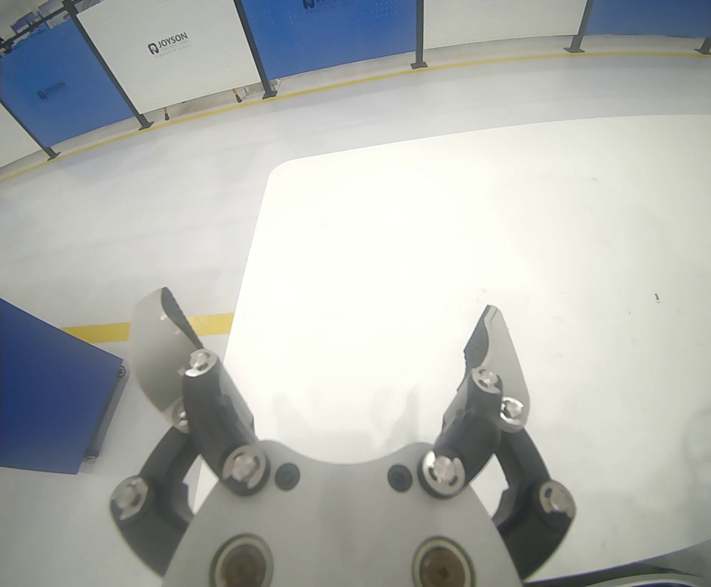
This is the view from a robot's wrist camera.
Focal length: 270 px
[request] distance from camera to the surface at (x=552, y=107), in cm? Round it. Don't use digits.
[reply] One hundred seventy-one centimetres
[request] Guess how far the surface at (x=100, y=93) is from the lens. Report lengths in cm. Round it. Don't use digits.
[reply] Two hundred sixty-two centimetres
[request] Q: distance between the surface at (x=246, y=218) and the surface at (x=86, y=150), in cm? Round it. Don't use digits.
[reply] Three hundred six centimetres
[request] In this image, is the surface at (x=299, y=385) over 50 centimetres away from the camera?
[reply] No
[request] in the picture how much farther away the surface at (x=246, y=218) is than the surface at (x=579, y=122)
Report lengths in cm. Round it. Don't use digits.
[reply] One hundred fourteen centimetres
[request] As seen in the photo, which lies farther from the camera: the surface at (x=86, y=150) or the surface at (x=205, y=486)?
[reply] The surface at (x=86, y=150)
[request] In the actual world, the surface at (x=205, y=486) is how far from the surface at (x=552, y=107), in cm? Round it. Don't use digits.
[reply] Two hundred fifty-nine centimetres
